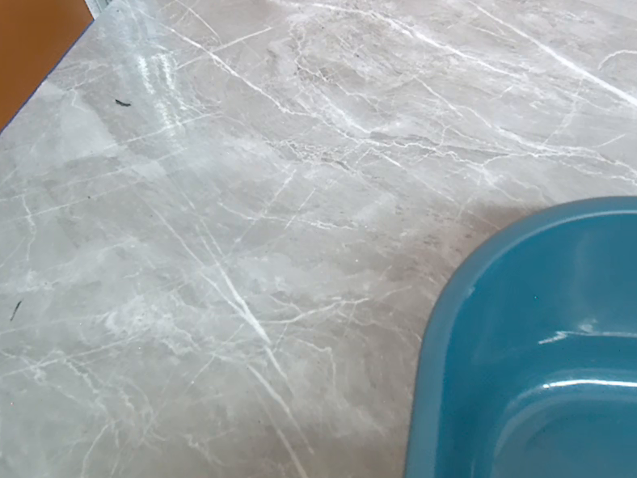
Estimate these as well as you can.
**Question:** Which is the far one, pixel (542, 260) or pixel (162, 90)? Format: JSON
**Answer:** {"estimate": "pixel (162, 90)"}

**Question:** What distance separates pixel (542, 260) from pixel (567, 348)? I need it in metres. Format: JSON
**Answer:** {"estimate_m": 0.04}

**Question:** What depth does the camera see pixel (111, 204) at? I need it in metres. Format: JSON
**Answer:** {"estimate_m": 0.26}

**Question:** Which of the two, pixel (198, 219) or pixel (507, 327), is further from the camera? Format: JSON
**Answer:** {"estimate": "pixel (198, 219)"}

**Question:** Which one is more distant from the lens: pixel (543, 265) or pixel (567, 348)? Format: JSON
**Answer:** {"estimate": "pixel (567, 348)"}

